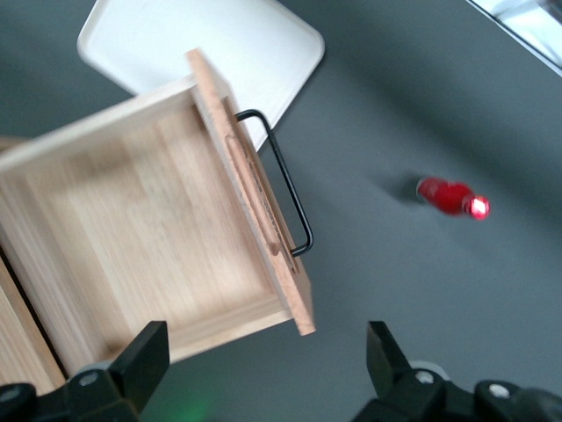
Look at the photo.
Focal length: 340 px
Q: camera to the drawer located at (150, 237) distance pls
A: 17.6 inches.
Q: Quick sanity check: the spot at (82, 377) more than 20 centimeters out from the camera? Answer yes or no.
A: No.
